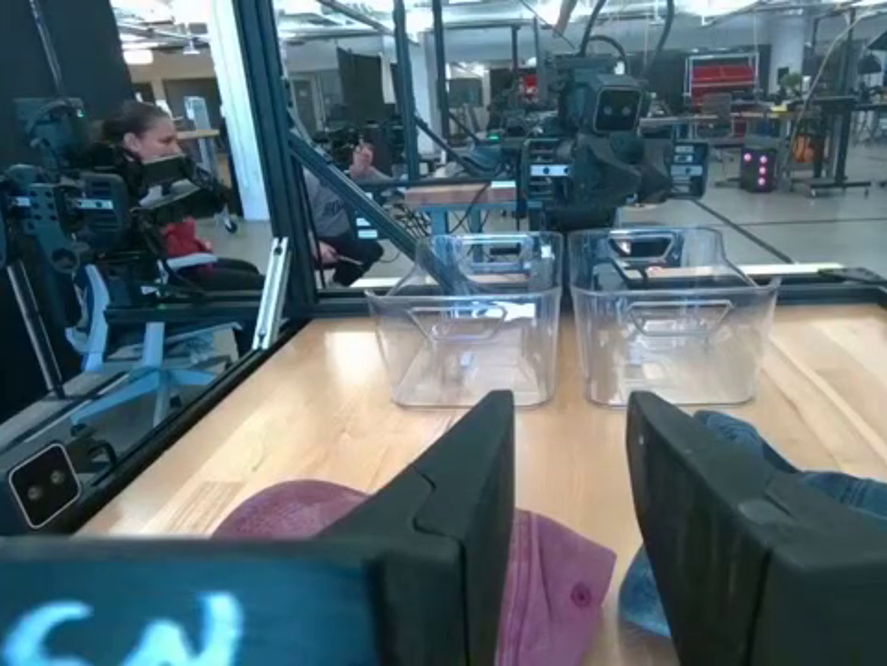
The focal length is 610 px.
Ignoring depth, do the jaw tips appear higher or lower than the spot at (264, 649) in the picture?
Higher.
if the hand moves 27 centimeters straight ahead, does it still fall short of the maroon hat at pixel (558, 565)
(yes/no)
No.
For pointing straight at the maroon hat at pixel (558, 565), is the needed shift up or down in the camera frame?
down
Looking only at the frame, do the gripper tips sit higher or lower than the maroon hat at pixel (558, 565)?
Higher.
